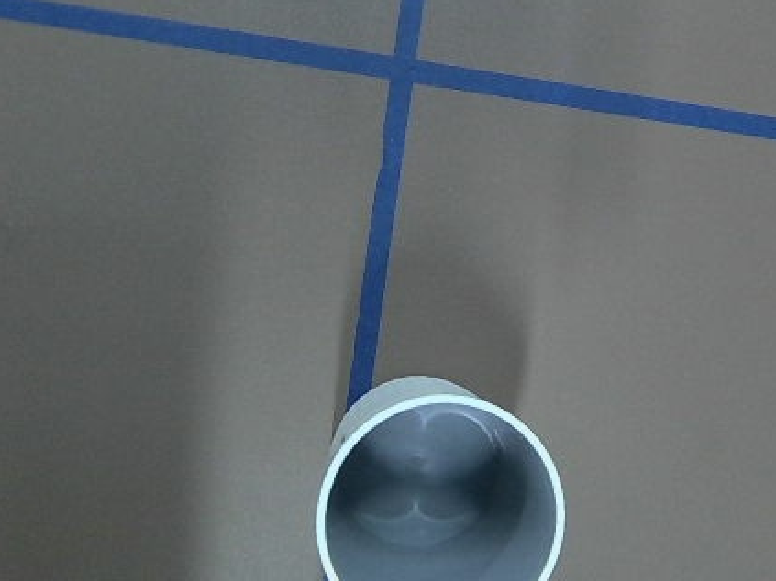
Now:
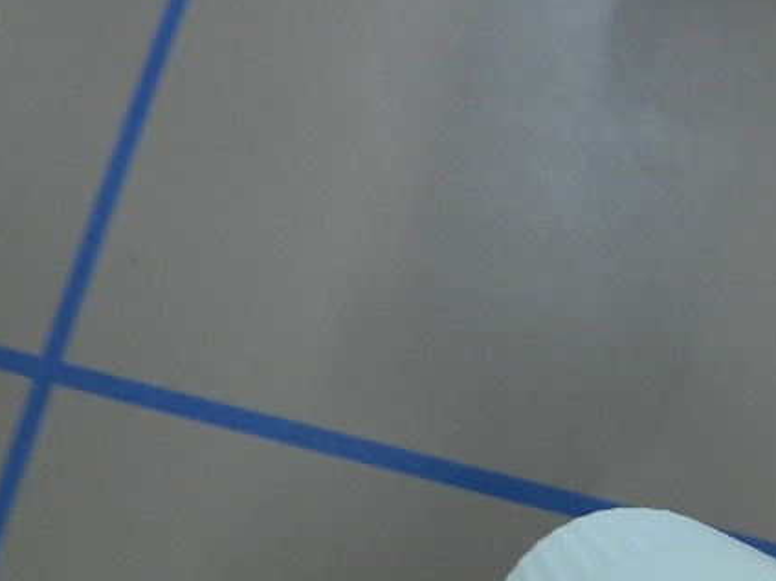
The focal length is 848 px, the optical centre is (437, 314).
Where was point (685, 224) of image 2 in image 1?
out of view
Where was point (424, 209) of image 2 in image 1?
out of view
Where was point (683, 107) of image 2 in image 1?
out of view
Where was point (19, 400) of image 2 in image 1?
out of view
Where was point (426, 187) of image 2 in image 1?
out of view
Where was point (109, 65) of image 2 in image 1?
out of view
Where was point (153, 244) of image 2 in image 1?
out of view
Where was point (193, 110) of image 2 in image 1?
out of view
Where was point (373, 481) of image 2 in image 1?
out of view
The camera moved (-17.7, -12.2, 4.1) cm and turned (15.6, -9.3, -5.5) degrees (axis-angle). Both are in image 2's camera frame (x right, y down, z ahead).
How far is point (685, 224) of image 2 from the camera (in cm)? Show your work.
Match in image 1: out of view, so can't triangulate
Estimated depth ~ 37.7 cm
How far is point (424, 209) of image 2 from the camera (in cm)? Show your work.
Match in image 1: out of view, so can't triangulate
Estimated depth ~ 38.5 cm
